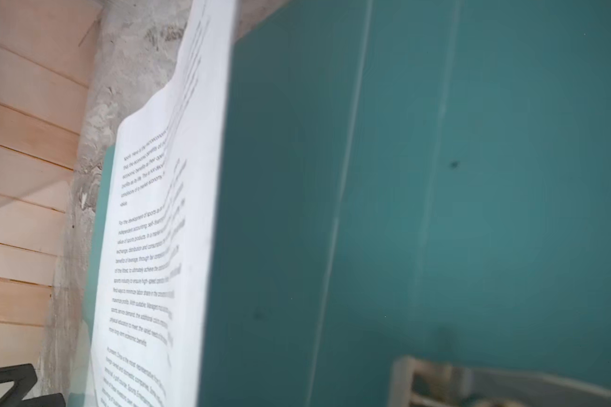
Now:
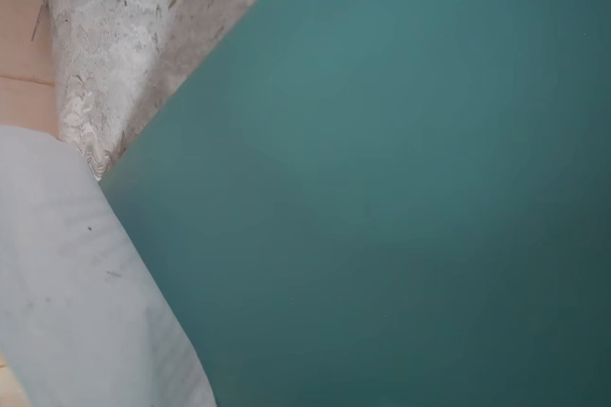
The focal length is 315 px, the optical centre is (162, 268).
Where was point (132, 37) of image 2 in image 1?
[155, 75]
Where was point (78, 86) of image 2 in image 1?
[107, 96]
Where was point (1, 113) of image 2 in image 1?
[35, 97]
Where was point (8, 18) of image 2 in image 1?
[63, 21]
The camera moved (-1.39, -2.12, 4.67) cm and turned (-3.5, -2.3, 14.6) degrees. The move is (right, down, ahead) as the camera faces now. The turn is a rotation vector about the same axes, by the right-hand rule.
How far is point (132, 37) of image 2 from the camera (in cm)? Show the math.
Same point in image 1: (155, 75)
Lens distortion: small, but non-square pixels can throw off triangulation
Estimated depth ≈ 17.1 cm
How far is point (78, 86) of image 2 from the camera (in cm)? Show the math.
Same point in image 1: (107, 96)
Lens distortion: small, but non-square pixels can throw off triangulation
Estimated depth ≈ 28.4 cm
